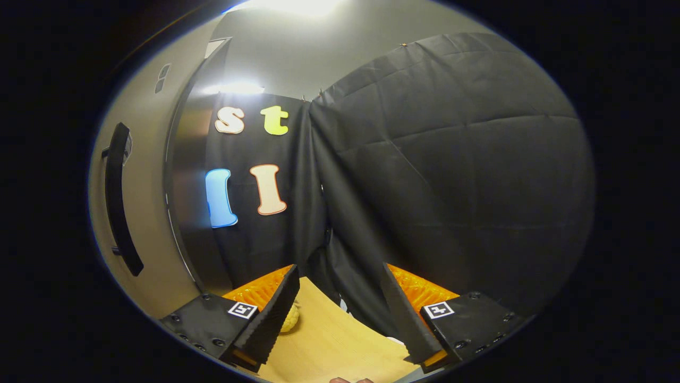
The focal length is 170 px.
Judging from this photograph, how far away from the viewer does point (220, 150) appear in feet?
2.28

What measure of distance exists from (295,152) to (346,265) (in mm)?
867

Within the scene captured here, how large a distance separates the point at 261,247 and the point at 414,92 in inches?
42.20

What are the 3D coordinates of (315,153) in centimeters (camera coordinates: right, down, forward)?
(-16.5, -30.6, 106.9)

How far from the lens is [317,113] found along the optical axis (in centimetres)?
105.7

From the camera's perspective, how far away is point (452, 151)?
45.4 cm

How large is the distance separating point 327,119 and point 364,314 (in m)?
1.36

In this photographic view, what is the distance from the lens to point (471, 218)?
1.396 ft

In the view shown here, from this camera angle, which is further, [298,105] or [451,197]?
[298,105]

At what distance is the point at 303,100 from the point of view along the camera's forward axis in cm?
117.6

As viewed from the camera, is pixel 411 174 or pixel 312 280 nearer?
pixel 411 174

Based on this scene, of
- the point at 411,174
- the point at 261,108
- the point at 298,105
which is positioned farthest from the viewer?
the point at 298,105

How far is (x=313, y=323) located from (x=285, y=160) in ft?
3.21

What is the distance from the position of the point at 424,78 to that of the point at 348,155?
21.62 inches

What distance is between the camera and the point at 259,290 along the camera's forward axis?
3.65 inches

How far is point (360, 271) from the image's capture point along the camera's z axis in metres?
0.85

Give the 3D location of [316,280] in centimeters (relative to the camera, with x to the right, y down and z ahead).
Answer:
(-15.3, 60.6, 94.9)

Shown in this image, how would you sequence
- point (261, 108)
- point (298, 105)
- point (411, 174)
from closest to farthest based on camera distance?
1. point (411, 174)
2. point (261, 108)
3. point (298, 105)

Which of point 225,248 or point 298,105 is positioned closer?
point 225,248

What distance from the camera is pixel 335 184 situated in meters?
0.93

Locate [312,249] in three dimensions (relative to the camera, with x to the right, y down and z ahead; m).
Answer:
(-0.167, 0.367, 0.960)

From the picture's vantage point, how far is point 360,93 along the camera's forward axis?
28.58 inches

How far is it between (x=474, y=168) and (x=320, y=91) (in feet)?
4.37
